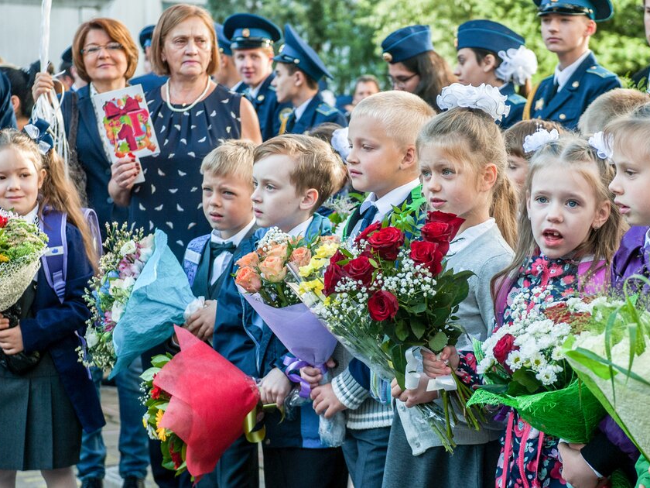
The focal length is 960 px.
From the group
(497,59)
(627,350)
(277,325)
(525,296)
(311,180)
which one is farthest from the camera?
(497,59)

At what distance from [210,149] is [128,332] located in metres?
1.56

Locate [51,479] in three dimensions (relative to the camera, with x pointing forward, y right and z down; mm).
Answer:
(4519, -1271, 1096)

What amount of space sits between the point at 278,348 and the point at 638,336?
83.4 inches

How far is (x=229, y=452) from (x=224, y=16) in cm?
2023

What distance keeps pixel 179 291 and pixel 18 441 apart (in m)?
1.01

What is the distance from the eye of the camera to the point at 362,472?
3.62 meters

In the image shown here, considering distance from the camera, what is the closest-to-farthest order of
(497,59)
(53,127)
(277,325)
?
(277,325) → (53,127) → (497,59)

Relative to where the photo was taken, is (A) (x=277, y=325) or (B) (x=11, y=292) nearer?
(A) (x=277, y=325)

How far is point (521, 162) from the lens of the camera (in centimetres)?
421

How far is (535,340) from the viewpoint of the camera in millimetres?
2469

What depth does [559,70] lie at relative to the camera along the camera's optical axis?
596cm

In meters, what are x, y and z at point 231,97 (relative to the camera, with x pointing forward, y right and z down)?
(5.56, -0.54, -0.84)

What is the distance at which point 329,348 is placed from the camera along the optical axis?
3.64 meters

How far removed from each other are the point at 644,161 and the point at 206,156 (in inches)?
95.0

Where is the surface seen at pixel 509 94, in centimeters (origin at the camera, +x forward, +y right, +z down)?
(618, 119, -97)

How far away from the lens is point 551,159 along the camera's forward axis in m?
3.16

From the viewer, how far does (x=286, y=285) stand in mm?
3445

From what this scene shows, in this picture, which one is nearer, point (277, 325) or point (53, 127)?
point (277, 325)

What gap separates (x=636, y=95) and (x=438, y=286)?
1.80 meters

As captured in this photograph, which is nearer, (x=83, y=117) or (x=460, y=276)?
(x=460, y=276)

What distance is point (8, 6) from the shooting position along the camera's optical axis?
11609mm

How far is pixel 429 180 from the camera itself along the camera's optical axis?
11.3 feet
